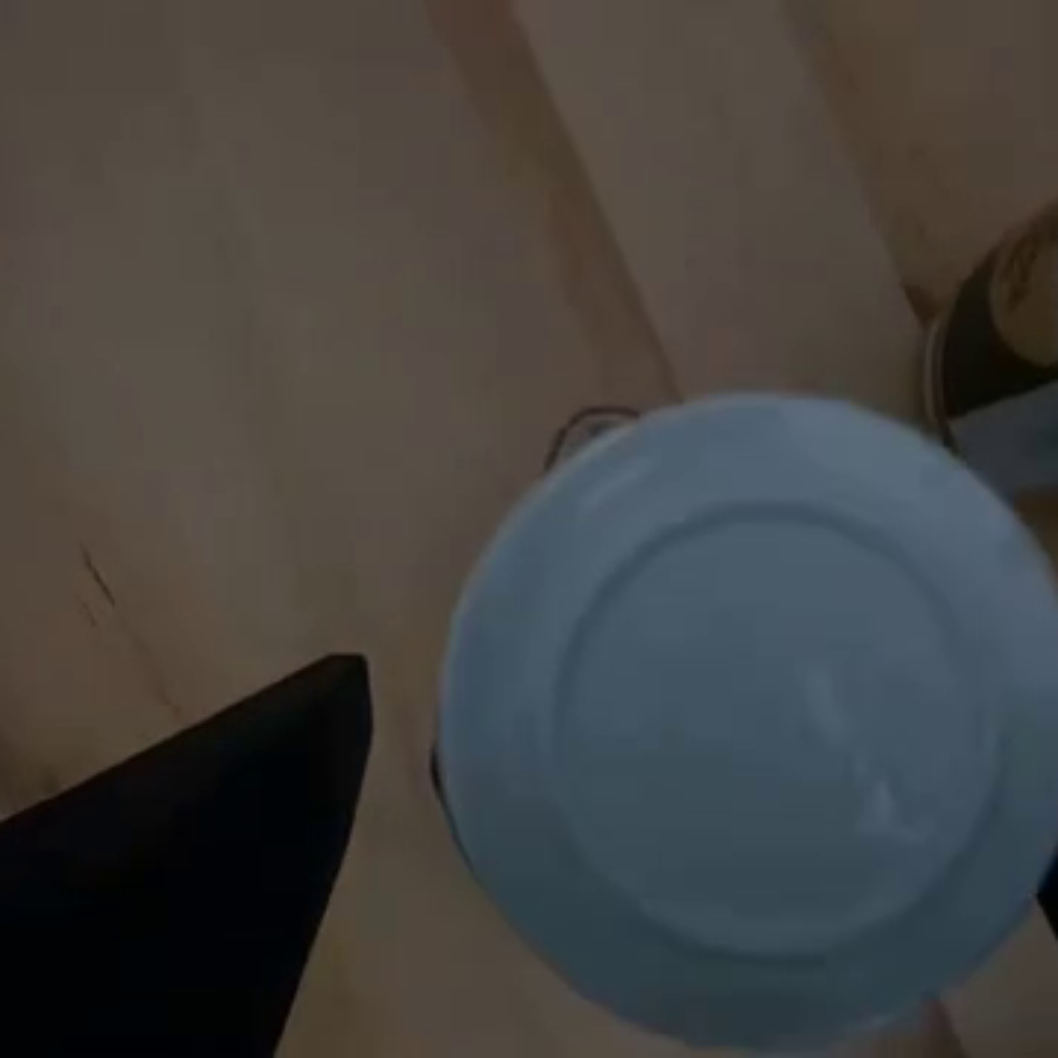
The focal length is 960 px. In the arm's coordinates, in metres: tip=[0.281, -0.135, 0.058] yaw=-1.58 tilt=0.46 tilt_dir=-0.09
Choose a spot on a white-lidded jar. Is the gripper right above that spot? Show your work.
White-lidded jar: pixel (762, 721)
Going straight down, the gripper lands at: (685, 704)
Gap right in the image ≈ -0.001 m
Gap up in the image ≈ 0.002 m
Image right, in the arm's axes = (cos(yaw), sin(yaw)) = (cos(-1.58), sin(-1.58)) = (-0.009, -1.000)
Image up, in the arm's axes = (-sin(yaw), cos(yaw)) = (1.000, -0.009)
Move = gap right × image right + gap up × image up = -0.001 × (-0.009, -1.000) + 0.002 × (1.000, -0.009) = (0.002, 0.001) m
Goal = tip + move = (0.281, -0.135) + (0.002, 0.001) = (0.283, -0.134) m
Length of the move = √(0.002² + 0.001²) = 0.002 m
Lined up (within 0.02 m)? 0.002 < 0.02, so yes
